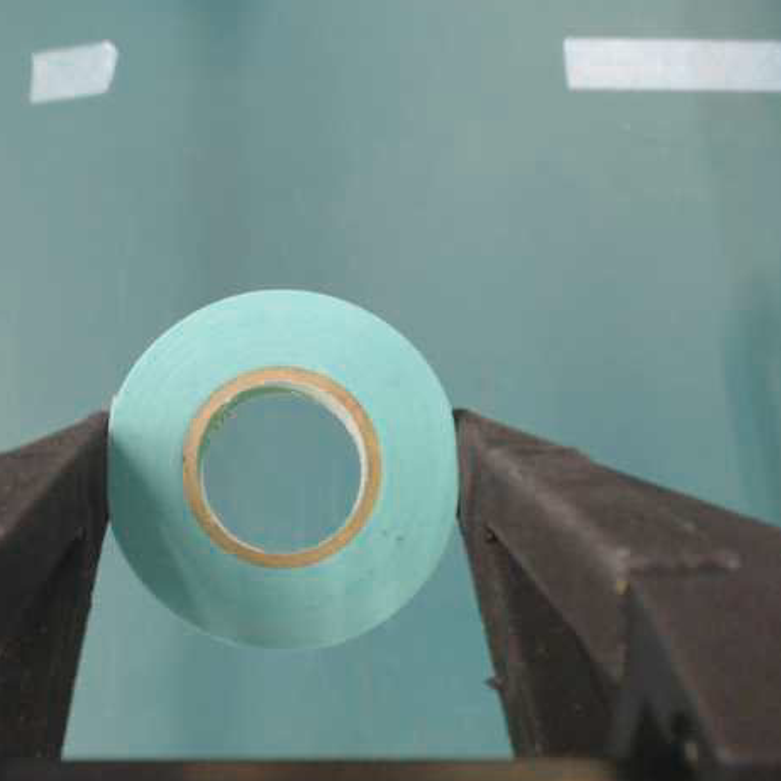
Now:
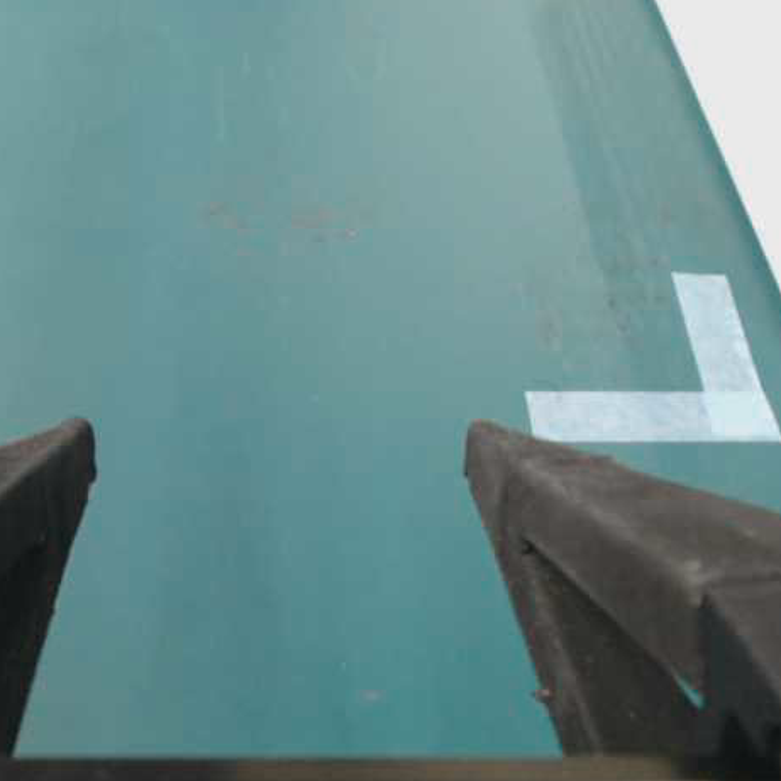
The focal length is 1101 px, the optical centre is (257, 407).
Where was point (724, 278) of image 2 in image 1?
out of view
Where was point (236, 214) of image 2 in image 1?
out of view
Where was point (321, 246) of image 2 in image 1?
out of view
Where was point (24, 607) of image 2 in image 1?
on the gripper
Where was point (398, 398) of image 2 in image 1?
out of view
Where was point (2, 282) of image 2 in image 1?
out of view
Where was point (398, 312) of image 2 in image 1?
out of view
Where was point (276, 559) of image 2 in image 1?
out of view
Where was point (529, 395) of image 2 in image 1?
out of view
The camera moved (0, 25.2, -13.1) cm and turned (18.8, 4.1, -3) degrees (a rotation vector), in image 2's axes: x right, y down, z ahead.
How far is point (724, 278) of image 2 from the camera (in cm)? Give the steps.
Same point in image 1: out of view, so can't triangulate
Depth: about 35.6 cm
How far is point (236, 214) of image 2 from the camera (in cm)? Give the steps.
Same point in image 1: out of view, so can't triangulate
Depth: about 36.1 cm
